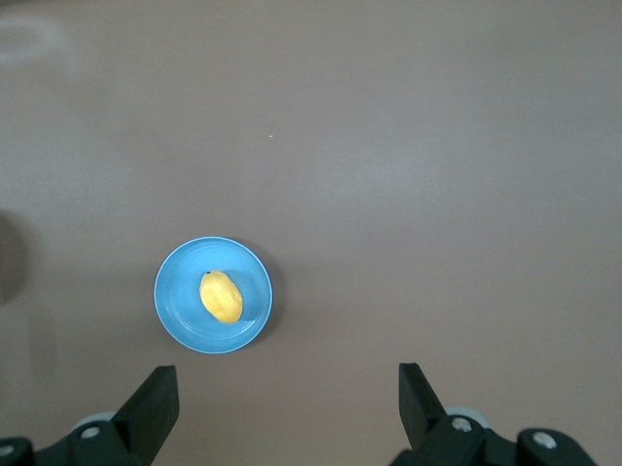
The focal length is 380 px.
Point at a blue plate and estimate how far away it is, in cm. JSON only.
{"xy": [189, 322], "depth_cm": 64.2}
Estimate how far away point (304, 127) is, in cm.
62.3
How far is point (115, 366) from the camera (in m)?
0.656
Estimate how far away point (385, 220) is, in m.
0.629
